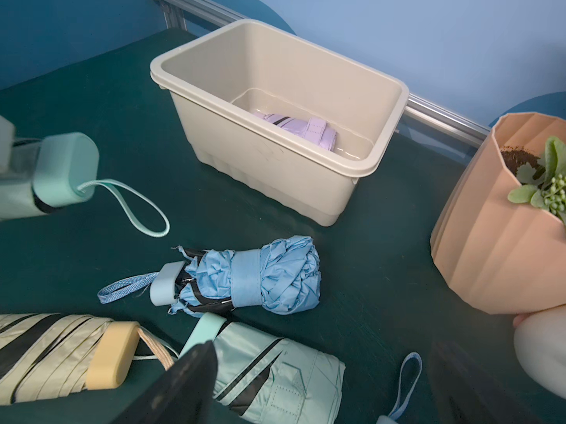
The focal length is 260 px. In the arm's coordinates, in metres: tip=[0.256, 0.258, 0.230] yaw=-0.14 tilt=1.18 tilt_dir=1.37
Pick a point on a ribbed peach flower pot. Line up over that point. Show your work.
Ribbed peach flower pot: at (507, 258)
Where the gripper would land: (287, 417)
Gap right in the picture ≈ 0.214 m
Gap up in the picture ≈ 0.124 m
Picture right, in the arm's axes = (cos(yaw), sin(yaw)) = (cos(-0.14), sin(-0.14)) = (0.990, -0.140)
Picture up, in the arm's axes = (-sin(yaw), cos(yaw)) = (0.140, 0.990)
Move = gap right * picture right + gap up * picture up = 0.214 * (0.990, -0.140) + 0.124 * (0.140, 0.990) = (0.229, 0.093) m
Goal = tip + move = (0.256, 0.258) + (0.229, 0.093) = (0.485, 0.351) m
Distance to move = sqrt(0.229^2 + 0.093^2) = 0.247 m
Already lined up (within 0.02 m)? 0.247 >= 0.02, so no
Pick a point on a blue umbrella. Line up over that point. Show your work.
Blue umbrella: at (271, 276)
Where the gripper would land: (287, 417)
Gap right in the picture ≈ -0.030 m
Gap up in the picture ≈ 0.112 m
Picture right, in the arm's axes = (cos(yaw), sin(yaw)) = (cos(-0.14), sin(-0.14)) = (0.990, -0.140)
Picture up, in the arm's axes = (-sin(yaw), cos(yaw)) = (0.140, 0.990)
Move = gap right * picture right + gap up * picture up = -0.030 * (0.990, -0.140) + 0.112 * (0.140, 0.990) = (-0.014, 0.115) m
Goal = tip + move = (0.256, 0.258) + (-0.014, 0.115) = (0.242, 0.373) m
Distance to move = sqrt((-0.014)^2 + 0.115^2) = 0.116 m
Already lined up (within 0.02 m)? 0.116 >= 0.02, so no
